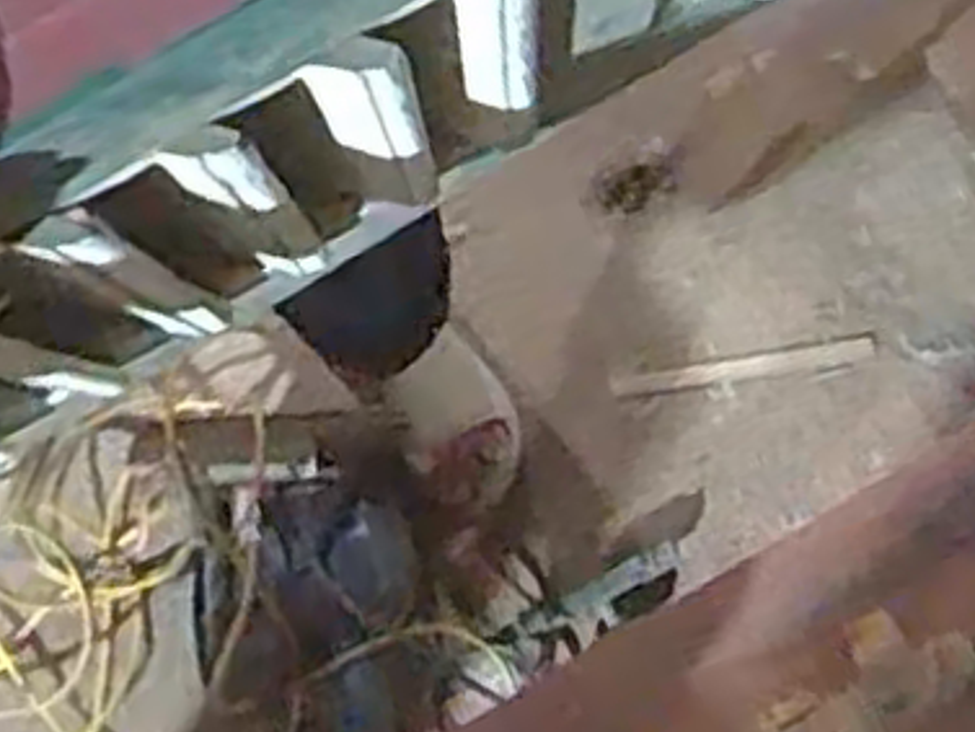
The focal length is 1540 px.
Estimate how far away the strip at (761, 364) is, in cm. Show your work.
Opposite edges: (611, 392), (878, 347)
Real span ≈ 22.2 cm
Span in the image = sqrt((878 - 611)^2 + (392 - 347)^2) = 271 px
Depth = focal length * real span / span in the image = 1540 * 22.2 / 271 = 126.2 cm
